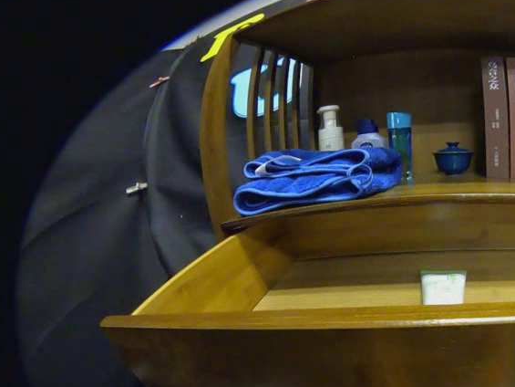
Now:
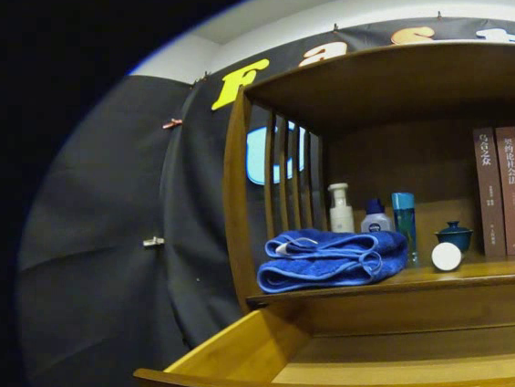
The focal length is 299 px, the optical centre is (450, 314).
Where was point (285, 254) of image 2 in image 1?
[265, 173]
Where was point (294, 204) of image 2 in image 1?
[280, 134]
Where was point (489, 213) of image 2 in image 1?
[494, 135]
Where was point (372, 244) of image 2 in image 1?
[362, 158]
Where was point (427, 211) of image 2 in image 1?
[424, 132]
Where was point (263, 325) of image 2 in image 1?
[241, 250]
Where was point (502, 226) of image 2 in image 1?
[507, 149]
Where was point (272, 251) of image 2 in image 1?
[250, 172]
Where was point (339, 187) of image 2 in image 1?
[329, 109]
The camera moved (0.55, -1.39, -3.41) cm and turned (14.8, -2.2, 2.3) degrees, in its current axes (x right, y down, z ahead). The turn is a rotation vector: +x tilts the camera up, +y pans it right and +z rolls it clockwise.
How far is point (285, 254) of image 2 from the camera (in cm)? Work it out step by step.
In image 1: (265, 173)
Lens distortion: too large to triangulate
Estimated depth ≈ 33.3 cm
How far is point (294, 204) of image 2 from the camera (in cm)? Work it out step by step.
In image 1: (280, 134)
Lens distortion: too large to triangulate
Estimated depth ≈ 46.4 cm
